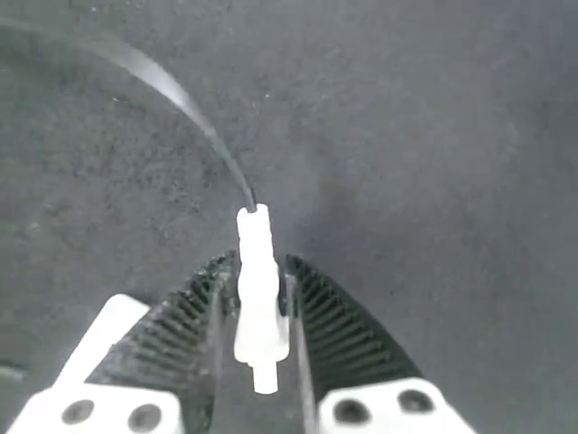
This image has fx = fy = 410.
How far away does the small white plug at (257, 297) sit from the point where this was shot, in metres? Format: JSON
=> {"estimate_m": 0.120}
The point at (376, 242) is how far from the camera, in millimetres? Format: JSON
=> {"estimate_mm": 154}
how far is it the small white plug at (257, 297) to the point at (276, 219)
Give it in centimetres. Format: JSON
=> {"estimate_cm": 3.6}
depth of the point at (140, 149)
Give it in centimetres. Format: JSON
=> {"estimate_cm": 13.7}
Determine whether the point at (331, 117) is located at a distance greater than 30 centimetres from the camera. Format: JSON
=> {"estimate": false}
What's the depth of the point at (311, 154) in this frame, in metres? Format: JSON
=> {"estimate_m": 0.141}
